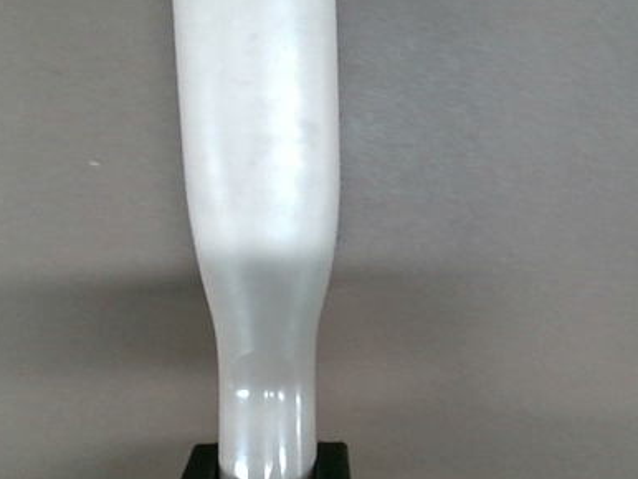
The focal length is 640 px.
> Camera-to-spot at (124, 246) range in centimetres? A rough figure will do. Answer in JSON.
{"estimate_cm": 20}
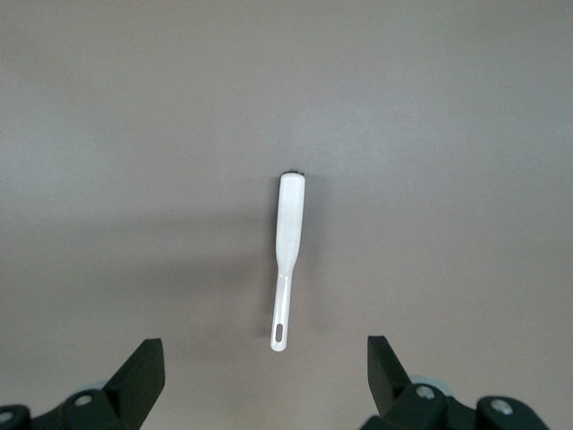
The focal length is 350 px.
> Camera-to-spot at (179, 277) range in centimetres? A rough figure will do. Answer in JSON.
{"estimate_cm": 61}
